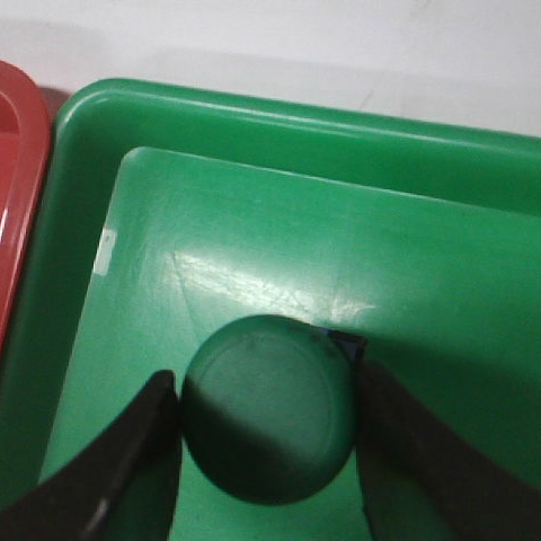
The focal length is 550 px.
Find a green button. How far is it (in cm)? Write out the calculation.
Pixel: (268, 405)
Endpoints: (268, 316), (268, 503)
Size in pixels = 503 - 316 = 187 px
Actual size ~ 3.7 cm
Distance from the camera = focal length * actual size / size in pixels = 550 * 3.7 / 187 = 10.9 cm
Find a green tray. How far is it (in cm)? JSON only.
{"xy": [461, 247], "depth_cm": 20.6}
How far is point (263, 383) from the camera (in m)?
0.114
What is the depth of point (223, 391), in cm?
11.5
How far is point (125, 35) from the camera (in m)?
0.249
